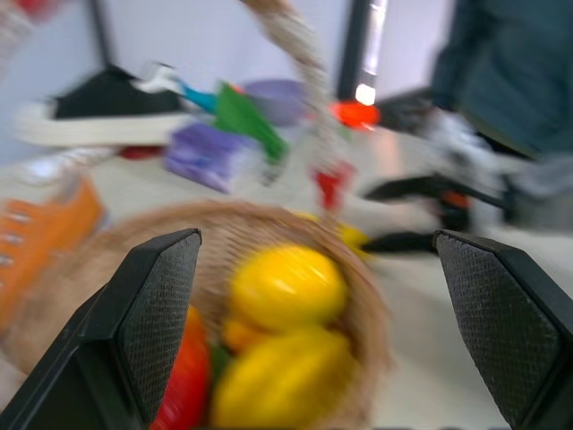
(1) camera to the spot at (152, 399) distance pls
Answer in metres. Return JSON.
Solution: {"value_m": 0.07}
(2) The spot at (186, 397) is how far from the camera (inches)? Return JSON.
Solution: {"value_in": 8}
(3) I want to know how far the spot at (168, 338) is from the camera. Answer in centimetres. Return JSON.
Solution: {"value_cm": 8}
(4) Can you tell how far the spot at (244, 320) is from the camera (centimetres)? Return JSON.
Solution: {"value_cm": 22}
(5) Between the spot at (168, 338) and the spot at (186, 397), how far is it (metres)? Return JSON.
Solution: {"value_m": 0.14}
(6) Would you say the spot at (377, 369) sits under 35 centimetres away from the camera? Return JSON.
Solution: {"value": true}
